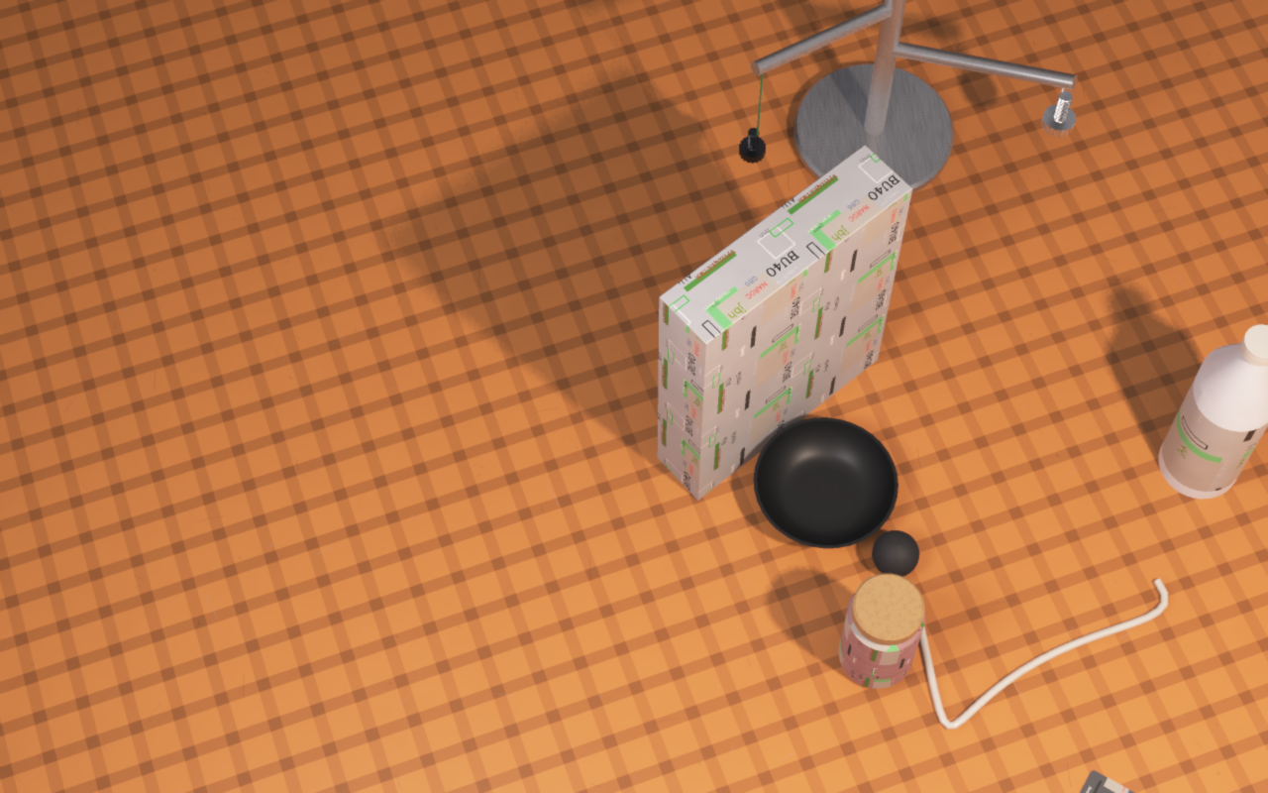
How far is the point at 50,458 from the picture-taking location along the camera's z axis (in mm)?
1821

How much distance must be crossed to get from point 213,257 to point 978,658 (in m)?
0.78

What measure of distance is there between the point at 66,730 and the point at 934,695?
710 millimetres

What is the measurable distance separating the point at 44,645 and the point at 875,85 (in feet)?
2.87

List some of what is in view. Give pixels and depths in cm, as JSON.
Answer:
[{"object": "bolt", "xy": [1059, 117], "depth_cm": 181.0}]

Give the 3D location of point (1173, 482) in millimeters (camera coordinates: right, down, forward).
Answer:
(463, 74, 1796)

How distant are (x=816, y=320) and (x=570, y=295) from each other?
0.30 m

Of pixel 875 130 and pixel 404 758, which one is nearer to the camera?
pixel 404 758

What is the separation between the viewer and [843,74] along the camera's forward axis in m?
1.99

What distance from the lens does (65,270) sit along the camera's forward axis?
190.9 cm

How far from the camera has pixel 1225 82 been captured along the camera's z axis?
2.00m

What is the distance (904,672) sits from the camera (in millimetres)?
1705

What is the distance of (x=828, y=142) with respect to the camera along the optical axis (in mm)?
1952

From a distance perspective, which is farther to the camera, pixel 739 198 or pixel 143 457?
pixel 739 198

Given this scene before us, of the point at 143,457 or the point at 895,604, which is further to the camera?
the point at 143,457

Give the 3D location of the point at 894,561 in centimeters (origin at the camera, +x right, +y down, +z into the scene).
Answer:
(21.6, 13.7, 173.5)

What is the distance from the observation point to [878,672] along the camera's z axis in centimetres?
168.0

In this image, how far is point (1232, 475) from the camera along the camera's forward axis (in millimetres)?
1764
